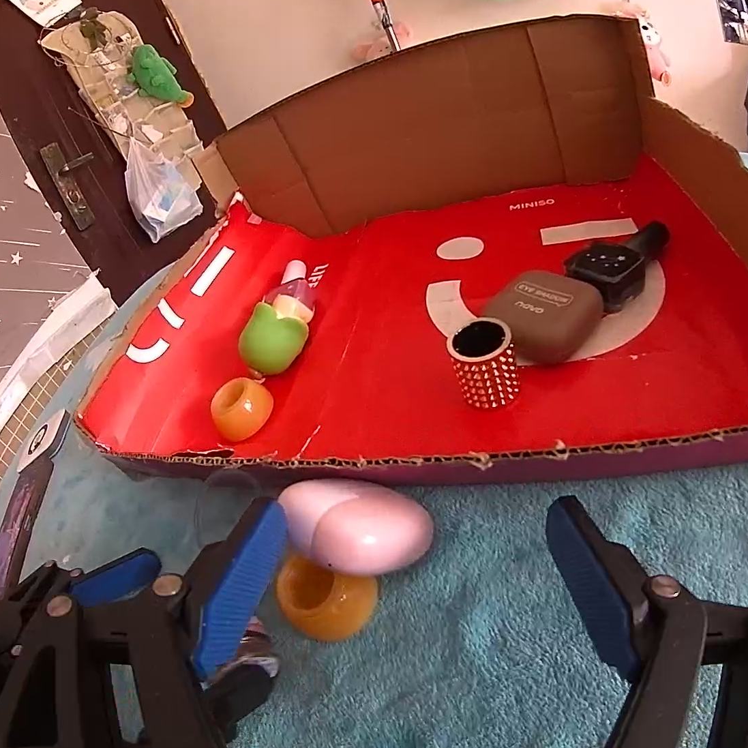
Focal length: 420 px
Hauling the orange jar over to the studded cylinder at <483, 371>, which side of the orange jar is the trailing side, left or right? Left.
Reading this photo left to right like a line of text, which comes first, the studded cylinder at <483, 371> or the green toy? The green toy.
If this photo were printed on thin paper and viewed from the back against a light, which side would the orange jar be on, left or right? Right.
